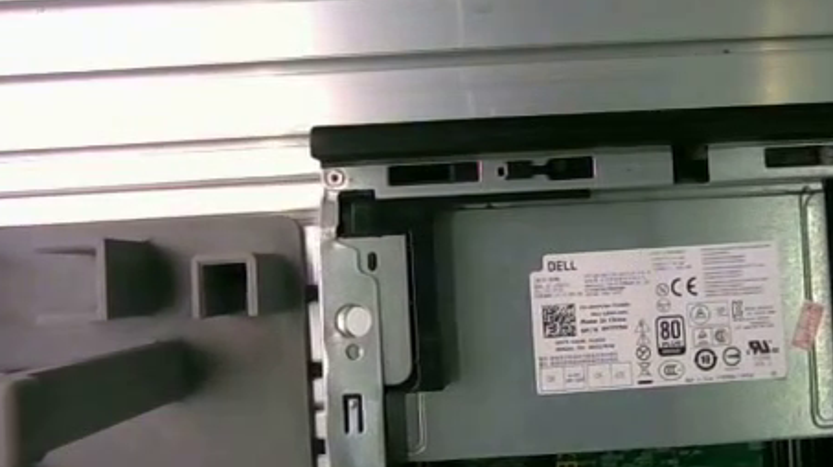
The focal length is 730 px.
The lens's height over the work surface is 38.0 centimetres.
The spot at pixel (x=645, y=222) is 15.7 centimetres above the work surface.
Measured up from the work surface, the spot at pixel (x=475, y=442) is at 15.6 centimetres.
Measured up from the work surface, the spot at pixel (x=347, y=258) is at 17.1 centimetres.
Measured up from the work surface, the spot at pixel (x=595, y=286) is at 15.7 centimetres.
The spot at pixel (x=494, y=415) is 15.6 centimetres above the work surface.
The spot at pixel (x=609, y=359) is 15.6 centimetres above the work surface.
